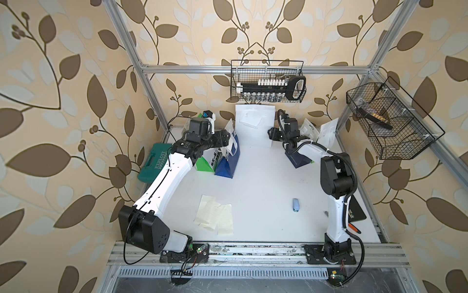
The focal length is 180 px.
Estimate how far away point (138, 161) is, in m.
0.951
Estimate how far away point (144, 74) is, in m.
0.953
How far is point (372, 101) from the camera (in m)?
0.903
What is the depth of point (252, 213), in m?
0.860
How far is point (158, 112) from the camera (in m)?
1.148
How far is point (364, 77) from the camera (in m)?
0.954
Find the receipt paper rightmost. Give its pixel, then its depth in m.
(287, 221), 0.844 m
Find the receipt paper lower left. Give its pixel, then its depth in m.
(225, 217), 0.859 m
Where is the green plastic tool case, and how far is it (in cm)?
(156, 150), 105.0 cm
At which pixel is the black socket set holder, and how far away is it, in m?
(292, 88), 0.851 m
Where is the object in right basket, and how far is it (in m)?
(378, 118), 0.764 m
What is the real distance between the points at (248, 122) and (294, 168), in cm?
37.2
